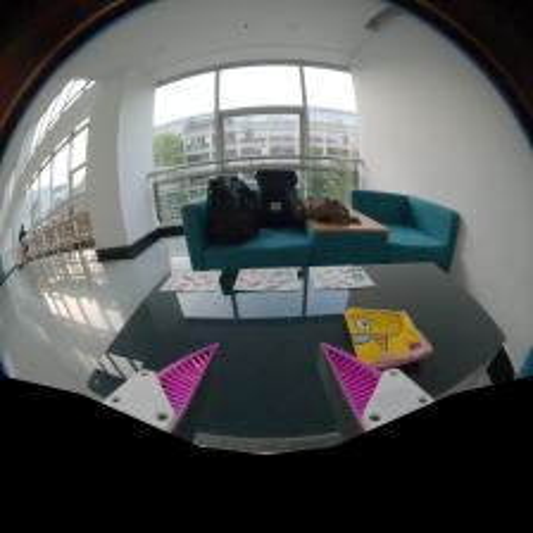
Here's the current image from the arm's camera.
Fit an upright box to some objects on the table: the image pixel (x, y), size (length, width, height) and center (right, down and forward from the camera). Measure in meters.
- yellow cartoon pouch: [381, 339], [0.180, 0.165, 0.039], [0.271, 0.163, 0.388] m

